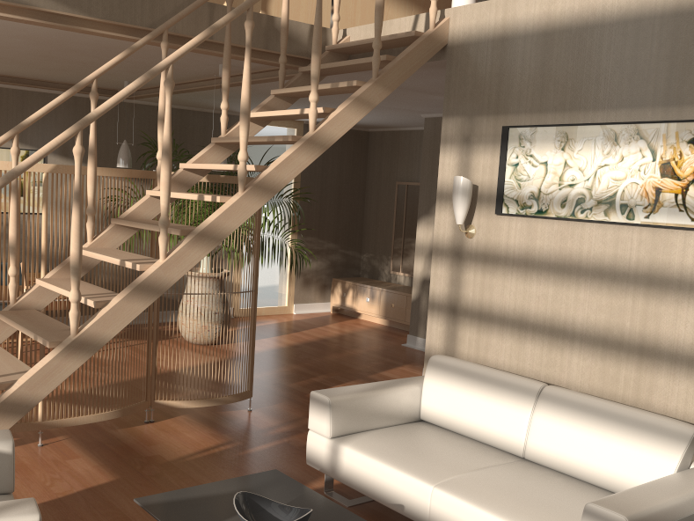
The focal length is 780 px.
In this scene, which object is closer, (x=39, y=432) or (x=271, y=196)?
(x=271, y=196)

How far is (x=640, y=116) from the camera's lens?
12.3ft

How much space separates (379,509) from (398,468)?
23.0 inches

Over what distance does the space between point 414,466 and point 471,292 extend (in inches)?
54.6

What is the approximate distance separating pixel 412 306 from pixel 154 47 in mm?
3995

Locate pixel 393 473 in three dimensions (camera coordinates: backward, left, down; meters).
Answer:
(-3.46, -0.21, 0.95)

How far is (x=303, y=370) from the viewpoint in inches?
269

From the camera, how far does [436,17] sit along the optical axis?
4765mm

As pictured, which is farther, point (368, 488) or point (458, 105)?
point (458, 105)

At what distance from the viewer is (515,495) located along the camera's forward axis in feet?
10.4

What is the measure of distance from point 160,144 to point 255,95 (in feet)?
8.75

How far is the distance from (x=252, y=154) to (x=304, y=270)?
5.38 ft

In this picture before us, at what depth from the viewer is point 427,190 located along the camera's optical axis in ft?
26.3

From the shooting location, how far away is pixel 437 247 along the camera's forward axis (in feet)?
15.7

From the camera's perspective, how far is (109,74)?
6.81 meters

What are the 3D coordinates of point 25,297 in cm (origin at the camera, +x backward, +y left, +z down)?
(-418, 175, 20)

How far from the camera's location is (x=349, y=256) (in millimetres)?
10328

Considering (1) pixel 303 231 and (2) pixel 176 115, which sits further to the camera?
(1) pixel 303 231

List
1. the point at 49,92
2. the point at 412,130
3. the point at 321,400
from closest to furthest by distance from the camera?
the point at 321,400 → the point at 49,92 → the point at 412,130

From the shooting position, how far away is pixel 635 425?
10.8 ft

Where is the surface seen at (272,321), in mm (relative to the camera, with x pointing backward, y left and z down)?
(-9163, 883, 721)

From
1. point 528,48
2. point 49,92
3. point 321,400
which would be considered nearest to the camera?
point 321,400

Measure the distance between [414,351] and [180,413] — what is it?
322cm
